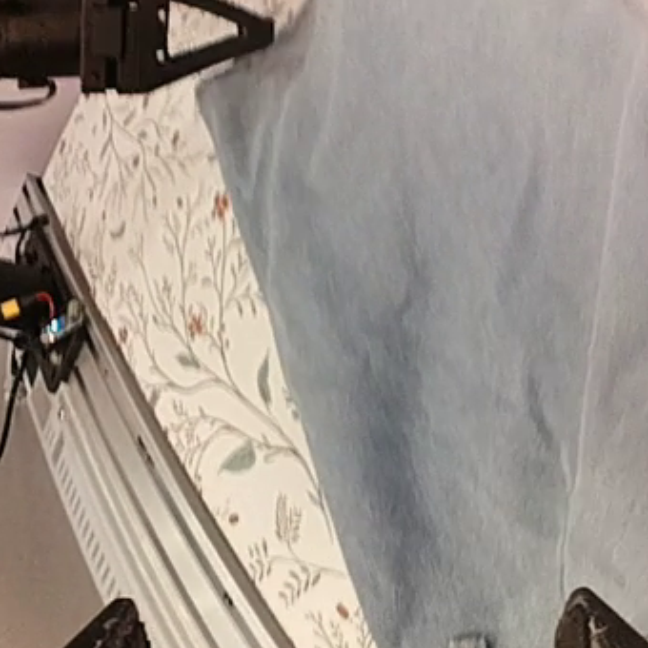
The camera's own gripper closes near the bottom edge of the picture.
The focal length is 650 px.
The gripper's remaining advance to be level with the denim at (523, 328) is 0.142 meters.
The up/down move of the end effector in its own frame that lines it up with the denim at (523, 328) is 0.021 meters down.
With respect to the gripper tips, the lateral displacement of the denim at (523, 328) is 0.065 meters right.
